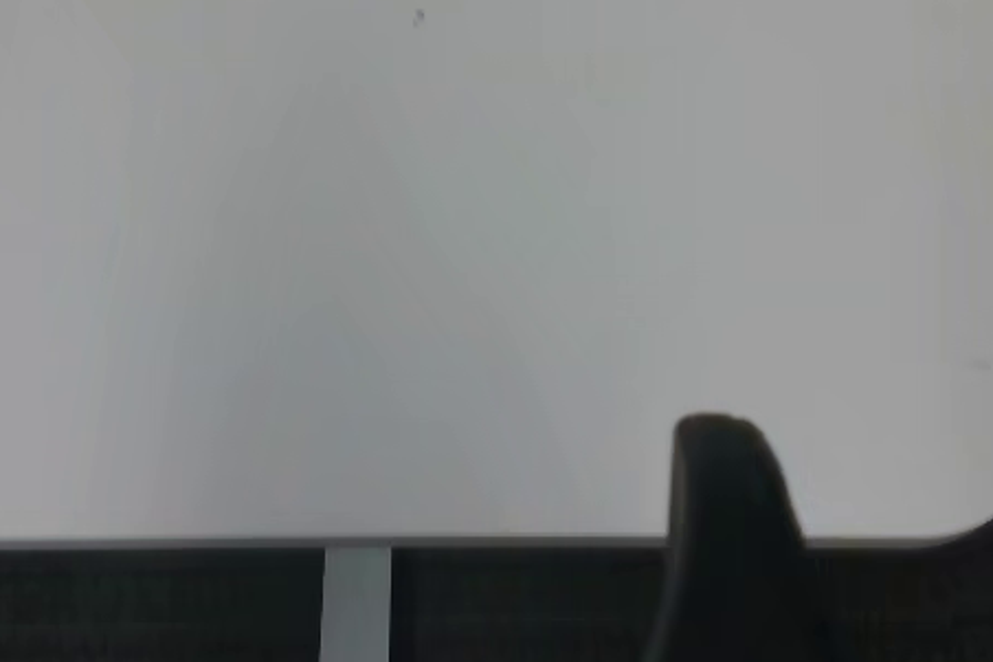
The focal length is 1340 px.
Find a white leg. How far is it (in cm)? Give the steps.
Location: (354, 660)
Edges: (321, 632), (389, 632)
Apparent size = 389 - 321 = 68 px
Actual size: about 6.4 cm
Depth = focal length * actual size / apparent size = 1340 * 6.4 / 68 = 126.1 cm
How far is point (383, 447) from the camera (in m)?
0.475
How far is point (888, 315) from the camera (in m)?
0.489
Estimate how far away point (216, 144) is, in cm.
53.2
